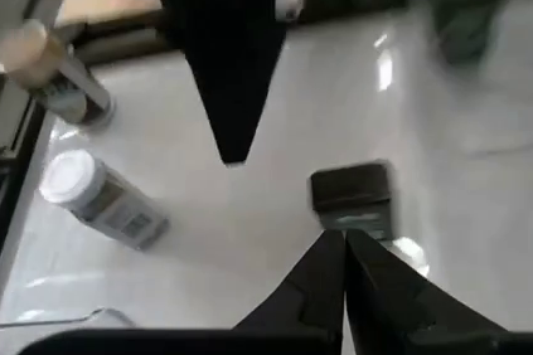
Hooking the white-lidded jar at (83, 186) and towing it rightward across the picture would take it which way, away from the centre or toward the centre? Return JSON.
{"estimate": "toward the centre"}
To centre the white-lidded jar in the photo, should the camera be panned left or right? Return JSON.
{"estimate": "left"}
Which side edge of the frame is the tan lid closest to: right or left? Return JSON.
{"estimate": "left"}
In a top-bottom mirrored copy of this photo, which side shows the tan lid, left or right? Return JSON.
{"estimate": "left"}
